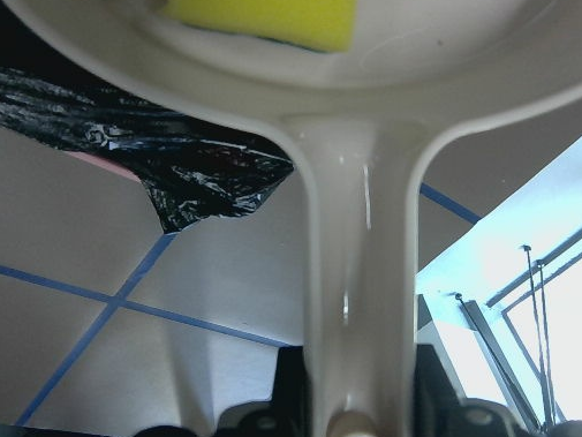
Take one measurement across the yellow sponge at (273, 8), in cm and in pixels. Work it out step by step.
True size: about 6.2 cm
Opposite edges: (165, 8), (355, 8)
Apparent size = 355 - 165 = 190 px
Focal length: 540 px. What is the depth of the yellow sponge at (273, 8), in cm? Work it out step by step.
Distance = focal length * true size / apparent size = 540 * 6.2 / 190 = 17.6 cm
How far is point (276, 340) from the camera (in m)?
0.574
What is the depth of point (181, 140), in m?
0.257
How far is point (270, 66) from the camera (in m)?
0.191
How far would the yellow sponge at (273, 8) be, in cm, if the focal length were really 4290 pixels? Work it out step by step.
Distance = focal length * true size / apparent size = 4290 * 6.2 / 190 = 140.0 cm
